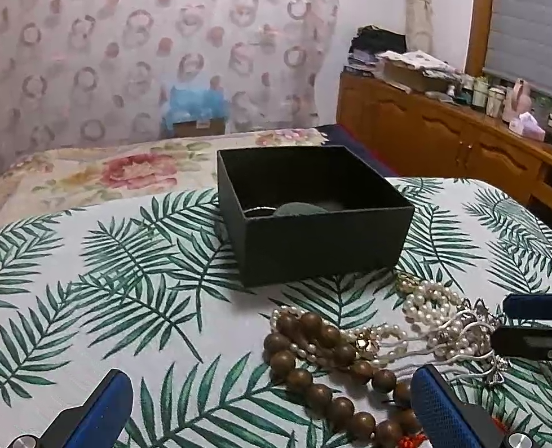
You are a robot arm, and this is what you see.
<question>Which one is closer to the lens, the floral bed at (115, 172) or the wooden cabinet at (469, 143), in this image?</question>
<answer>the floral bed</answer>
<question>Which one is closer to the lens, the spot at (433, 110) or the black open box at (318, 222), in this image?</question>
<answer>the black open box at (318, 222)</answer>
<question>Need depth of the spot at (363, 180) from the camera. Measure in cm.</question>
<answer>about 31 centimeters</answer>
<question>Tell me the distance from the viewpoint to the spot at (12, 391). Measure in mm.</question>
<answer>about 145 millimeters</answer>
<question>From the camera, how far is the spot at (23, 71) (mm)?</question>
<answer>about 1462 millimeters</answer>
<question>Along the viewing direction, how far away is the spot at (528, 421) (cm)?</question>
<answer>about 15 centimeters</answer>
